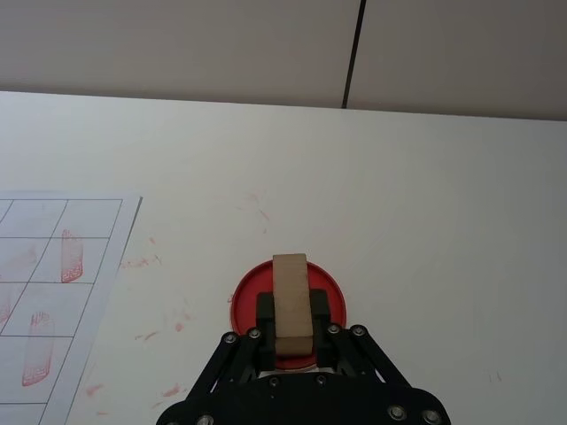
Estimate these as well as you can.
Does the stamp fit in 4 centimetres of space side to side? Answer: yes
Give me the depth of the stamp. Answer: 16.9 centimetres
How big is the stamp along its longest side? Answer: 4.8 centimetres
